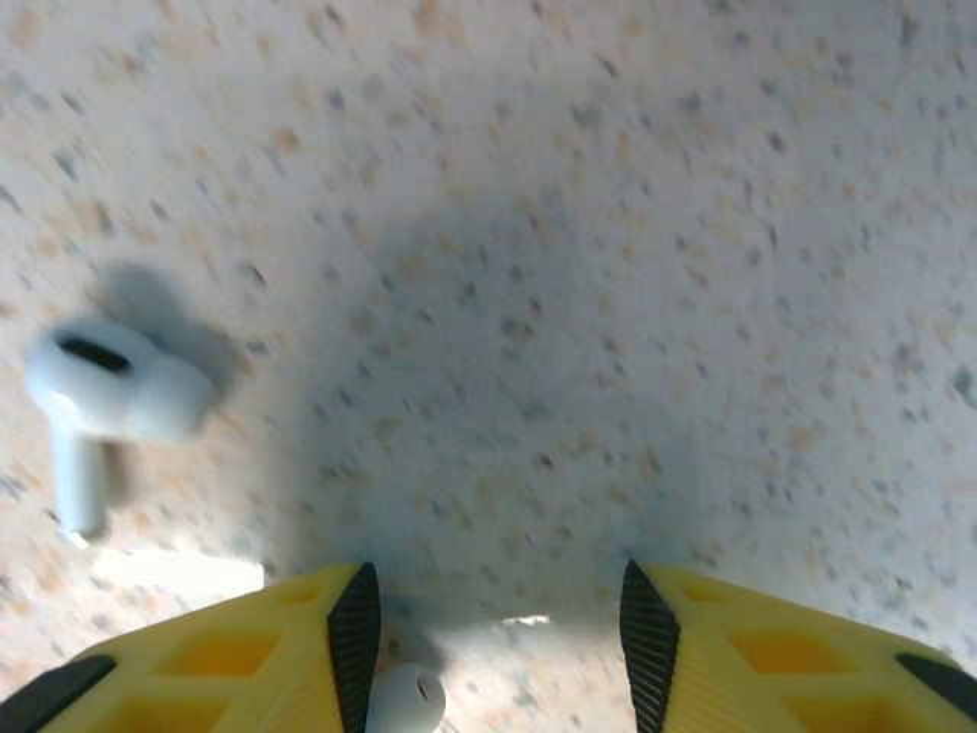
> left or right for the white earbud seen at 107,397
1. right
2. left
2. left
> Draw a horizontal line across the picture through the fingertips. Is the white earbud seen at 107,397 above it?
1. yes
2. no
1. yes
